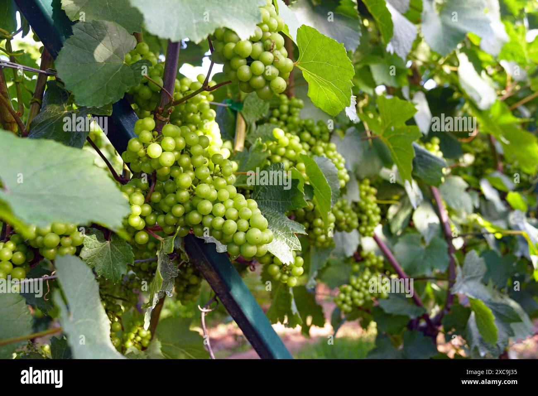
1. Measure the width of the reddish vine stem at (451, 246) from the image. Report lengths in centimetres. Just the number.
0.9
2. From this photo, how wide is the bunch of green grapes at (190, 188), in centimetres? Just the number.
12.3
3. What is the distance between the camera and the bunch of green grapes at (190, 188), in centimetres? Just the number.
60.6
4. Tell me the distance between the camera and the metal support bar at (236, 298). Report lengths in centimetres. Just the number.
64.2
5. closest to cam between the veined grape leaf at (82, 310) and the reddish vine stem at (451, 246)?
veined grape leaf
